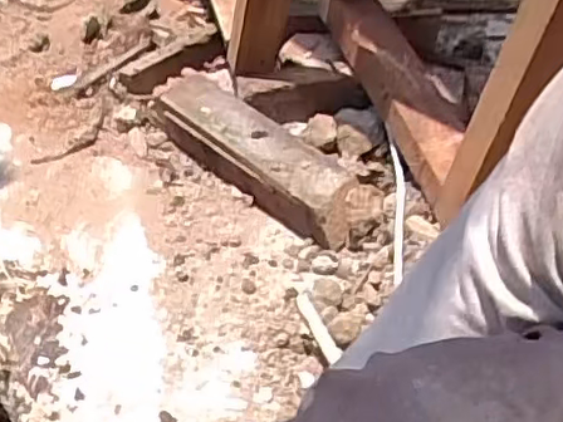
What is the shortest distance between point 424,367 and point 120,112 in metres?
0.789

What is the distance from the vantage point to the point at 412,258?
2.574ft

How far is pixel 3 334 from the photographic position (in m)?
0.740

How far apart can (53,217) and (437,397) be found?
710 mm

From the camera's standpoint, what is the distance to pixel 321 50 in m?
1.031

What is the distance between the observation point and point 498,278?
0.307 meters

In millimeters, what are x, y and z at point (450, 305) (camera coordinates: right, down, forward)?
(69, 40, 328)

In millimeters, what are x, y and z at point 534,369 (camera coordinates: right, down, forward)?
(69, 44, 216)

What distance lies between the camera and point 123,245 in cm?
82.7

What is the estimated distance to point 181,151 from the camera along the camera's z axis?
91.6 centimetres

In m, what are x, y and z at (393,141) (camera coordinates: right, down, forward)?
(0.119, -0.073, 0.856)

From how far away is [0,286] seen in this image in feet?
2.545

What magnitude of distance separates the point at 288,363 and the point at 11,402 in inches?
10.27

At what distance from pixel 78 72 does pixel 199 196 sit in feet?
0.861

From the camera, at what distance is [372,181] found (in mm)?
875

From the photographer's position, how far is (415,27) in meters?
1.073
